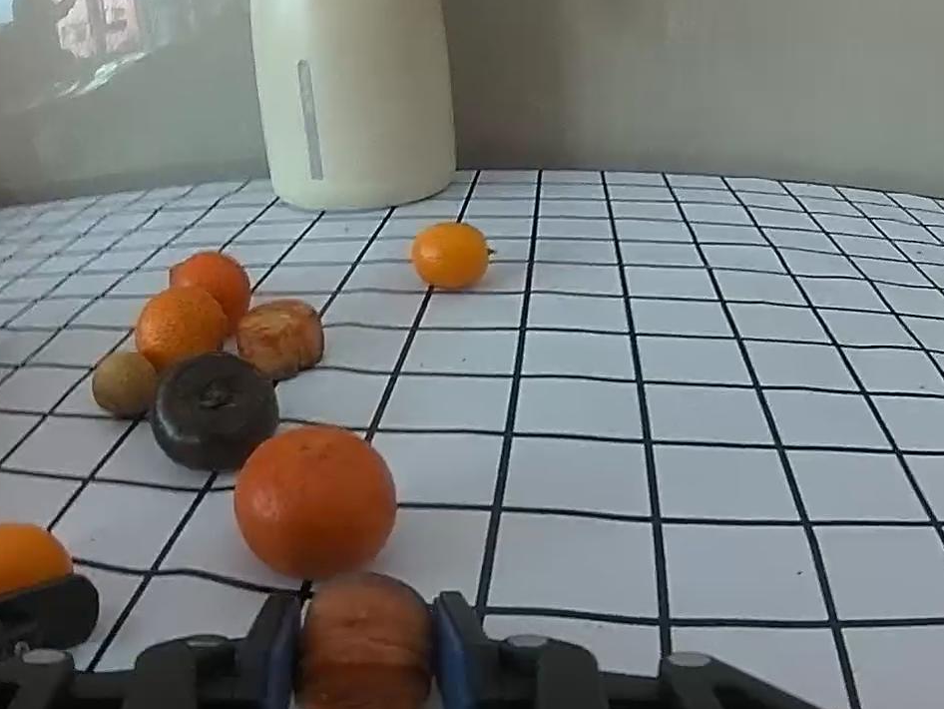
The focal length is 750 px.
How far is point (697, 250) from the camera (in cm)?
37.5
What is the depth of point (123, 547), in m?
0.217
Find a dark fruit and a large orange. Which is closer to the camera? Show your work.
Dark fruit: pixel (215, 406), depth ≈ 23.8 cm
Large orange: pixel (314, 492), depth ≈ 18.1 cm
Comparison: 18.1 < 23.8
Closer to the camera: large orange
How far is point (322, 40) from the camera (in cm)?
41.5
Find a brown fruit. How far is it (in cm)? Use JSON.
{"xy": [364, 636], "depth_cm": 12.1}
